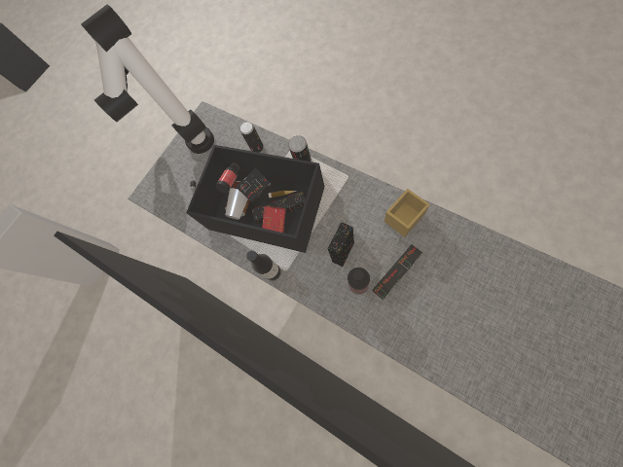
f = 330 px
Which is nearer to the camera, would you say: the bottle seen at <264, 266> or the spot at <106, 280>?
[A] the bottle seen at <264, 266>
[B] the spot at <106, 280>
[A]
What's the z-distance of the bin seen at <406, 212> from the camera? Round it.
4 ft
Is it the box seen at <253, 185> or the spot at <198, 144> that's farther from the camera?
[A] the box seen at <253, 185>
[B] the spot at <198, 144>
[B]
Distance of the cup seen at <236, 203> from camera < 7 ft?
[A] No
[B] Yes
[B]
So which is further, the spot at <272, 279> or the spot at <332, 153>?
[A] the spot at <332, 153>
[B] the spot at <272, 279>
[A]
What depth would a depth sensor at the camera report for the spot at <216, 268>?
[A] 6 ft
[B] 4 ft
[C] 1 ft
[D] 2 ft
[A]
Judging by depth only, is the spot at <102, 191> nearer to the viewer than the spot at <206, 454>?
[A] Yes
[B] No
[B]
